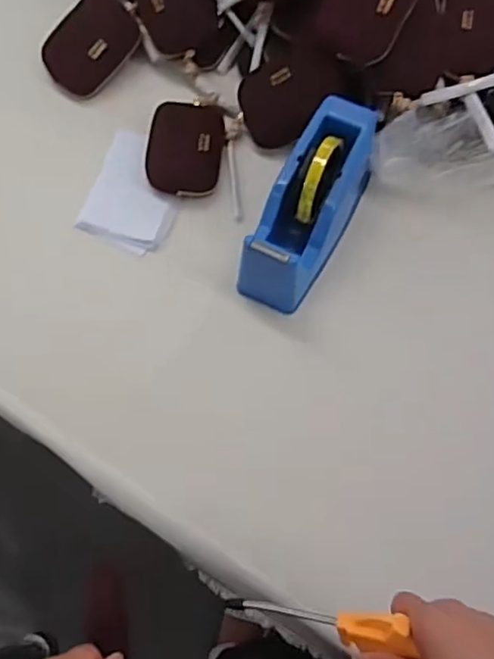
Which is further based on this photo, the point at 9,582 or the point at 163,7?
the point at 9,582

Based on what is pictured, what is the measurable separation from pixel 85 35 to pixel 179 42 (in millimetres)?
115

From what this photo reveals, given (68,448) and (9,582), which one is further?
(9,582)

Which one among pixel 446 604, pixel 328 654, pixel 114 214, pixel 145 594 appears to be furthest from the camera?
pixel 145 594

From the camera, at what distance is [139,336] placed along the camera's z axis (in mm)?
658

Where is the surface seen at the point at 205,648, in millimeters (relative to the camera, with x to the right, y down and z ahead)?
(-90, 689, 1212)

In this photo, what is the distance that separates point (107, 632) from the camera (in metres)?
1.191

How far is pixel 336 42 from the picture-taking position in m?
0.638

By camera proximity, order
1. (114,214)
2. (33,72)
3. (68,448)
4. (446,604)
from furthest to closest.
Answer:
(33,72), (114,214), (68,448), (446,604)

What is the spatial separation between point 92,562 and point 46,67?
3.109 ft

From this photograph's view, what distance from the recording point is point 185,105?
714 mm

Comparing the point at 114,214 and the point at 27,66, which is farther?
the point at 27,66

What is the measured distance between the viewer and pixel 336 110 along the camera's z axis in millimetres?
626

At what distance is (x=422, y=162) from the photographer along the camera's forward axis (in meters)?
0.672

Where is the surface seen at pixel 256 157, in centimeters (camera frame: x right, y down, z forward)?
(1.0, -19.7, 71.4)

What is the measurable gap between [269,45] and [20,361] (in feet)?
1.492

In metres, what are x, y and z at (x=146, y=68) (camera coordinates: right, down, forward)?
(-0.123, -0.312, 0.750)

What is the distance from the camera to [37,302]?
26.48 inches

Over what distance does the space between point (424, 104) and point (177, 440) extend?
446 mm

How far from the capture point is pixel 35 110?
0.733 metres

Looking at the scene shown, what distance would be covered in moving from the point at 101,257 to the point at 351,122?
0.995 ft

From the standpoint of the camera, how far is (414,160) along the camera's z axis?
2.199 ft

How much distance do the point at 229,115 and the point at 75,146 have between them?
0.606 ft
